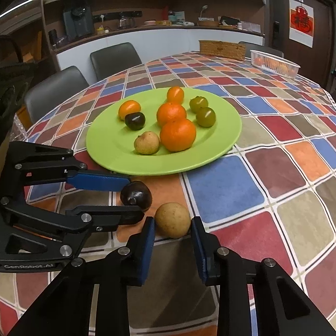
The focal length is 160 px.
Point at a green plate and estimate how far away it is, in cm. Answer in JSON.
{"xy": [108, 155], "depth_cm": 17.0}
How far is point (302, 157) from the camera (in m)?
0.170
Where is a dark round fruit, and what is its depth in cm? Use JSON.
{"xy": [136, 196], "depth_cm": 13.1}
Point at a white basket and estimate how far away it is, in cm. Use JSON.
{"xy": [275, 63], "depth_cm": 45.8}
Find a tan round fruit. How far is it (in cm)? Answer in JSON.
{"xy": [172, 220], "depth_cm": 11.1}
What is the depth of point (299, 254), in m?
0.099
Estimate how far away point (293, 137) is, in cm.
19.8
